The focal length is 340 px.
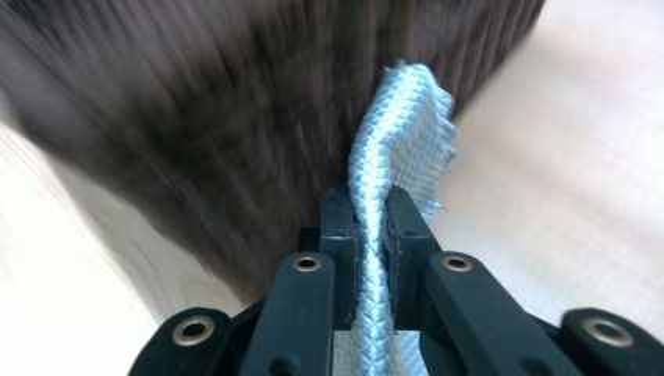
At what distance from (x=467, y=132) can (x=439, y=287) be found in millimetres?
139

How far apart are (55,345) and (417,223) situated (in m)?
0.16

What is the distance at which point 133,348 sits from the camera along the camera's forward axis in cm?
14.2

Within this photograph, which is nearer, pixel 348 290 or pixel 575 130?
pixel 348 290

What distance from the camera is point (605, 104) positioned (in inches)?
7.30

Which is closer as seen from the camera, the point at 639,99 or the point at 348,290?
the point at 348,290

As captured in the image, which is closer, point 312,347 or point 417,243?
point 312,347

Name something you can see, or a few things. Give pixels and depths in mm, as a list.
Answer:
- cloth (400, 124): 103 mm

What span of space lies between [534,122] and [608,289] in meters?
0.09

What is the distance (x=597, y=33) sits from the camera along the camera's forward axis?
216 millimetres

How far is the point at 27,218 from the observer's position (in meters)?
0.18

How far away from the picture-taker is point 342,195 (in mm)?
100

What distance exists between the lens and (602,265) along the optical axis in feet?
0.47

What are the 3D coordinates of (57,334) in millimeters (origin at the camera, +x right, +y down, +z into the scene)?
(-119, 64, 147)

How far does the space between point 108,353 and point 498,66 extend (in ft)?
0.81

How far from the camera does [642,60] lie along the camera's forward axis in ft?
0.66

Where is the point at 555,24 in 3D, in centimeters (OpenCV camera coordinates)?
(14.9, -10.9, 22.4)

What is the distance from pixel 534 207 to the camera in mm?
158
